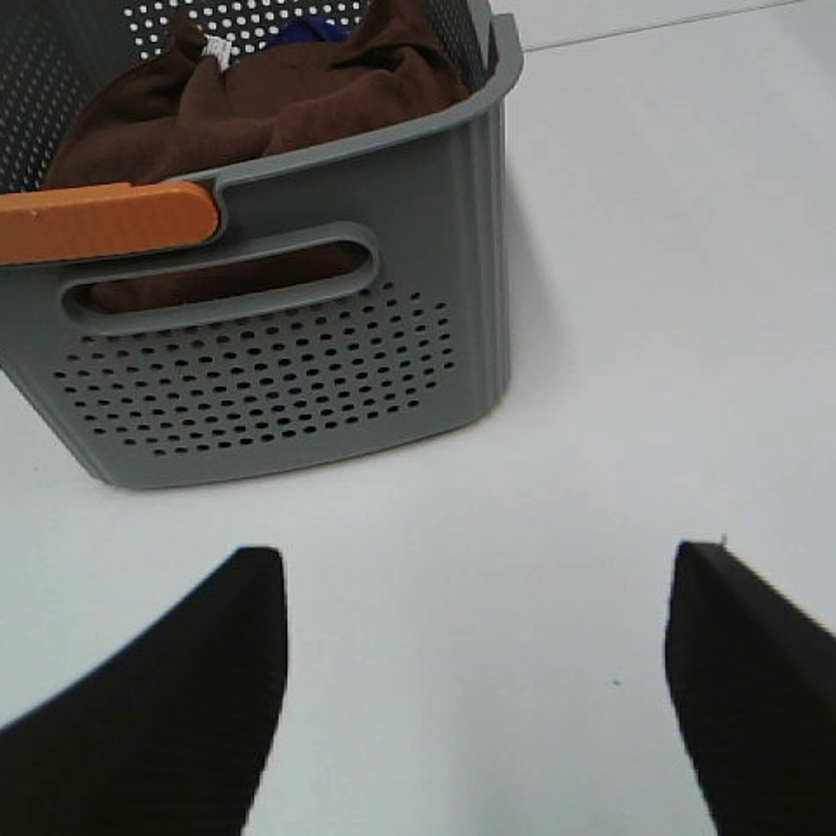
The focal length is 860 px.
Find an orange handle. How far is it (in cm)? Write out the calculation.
Position in the image: (115, 218)
Opposite edges: (65, 189), (71, 258)
Apparent size = sqrt((71 - 65)^2 + (258 - 189)^2) = 69 px
Physical size ≈ 2.4 cm
Depth = focal length * physical size / apparent size = 860 * 2.4 / 69 = 29.9 cm
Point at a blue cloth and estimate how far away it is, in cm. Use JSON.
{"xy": [309, 30], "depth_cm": 61.7}
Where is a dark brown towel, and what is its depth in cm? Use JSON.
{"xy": [239, 122], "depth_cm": 40.5}
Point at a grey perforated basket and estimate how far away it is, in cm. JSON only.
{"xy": [385, 356], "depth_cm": 39.3}
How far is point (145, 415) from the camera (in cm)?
39.4
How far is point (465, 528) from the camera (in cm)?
42.1
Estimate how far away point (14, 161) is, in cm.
47.6
